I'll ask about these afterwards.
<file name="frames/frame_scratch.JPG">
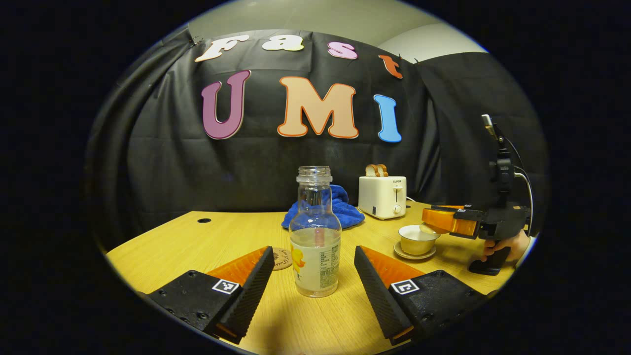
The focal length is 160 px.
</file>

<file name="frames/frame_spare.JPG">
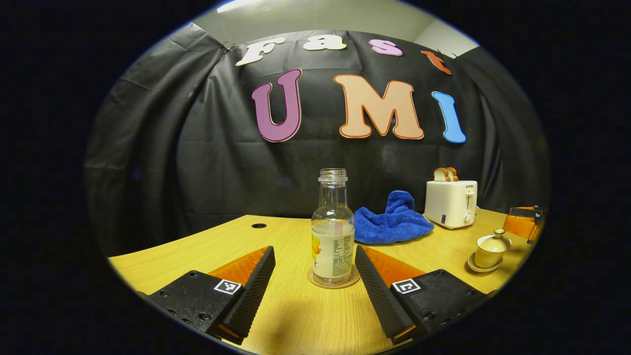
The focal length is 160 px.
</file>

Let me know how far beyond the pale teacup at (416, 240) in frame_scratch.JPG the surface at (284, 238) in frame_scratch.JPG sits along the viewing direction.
5.6 inches
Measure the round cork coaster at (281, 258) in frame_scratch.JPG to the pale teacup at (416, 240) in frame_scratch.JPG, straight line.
9.6 inches
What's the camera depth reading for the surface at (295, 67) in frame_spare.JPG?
20.7 inches
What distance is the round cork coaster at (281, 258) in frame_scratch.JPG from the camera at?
10.0 inches
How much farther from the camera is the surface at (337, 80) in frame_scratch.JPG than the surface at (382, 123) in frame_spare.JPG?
3.9 inches
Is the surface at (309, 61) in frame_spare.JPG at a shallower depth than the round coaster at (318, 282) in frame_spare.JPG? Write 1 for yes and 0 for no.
0
